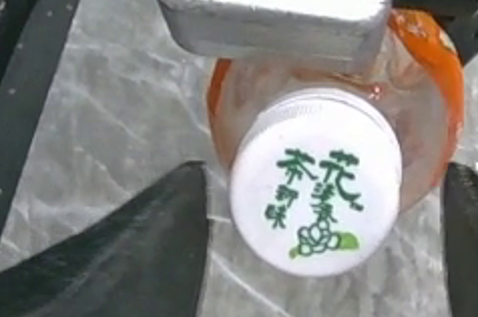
- The whitish cap at column 312, row 183 is the destination. Which way should the small orange-labelled bottle be pushed: left or right?
= left
- Take the whitish cap at column 312, row 183 as the reference point: in the frame, is the small orange-labelled bottle up or down from it?
= up
- if the fingers only open to 6.3 cm, is the whitish cap at column 312, row 183 too wide for them?
= No
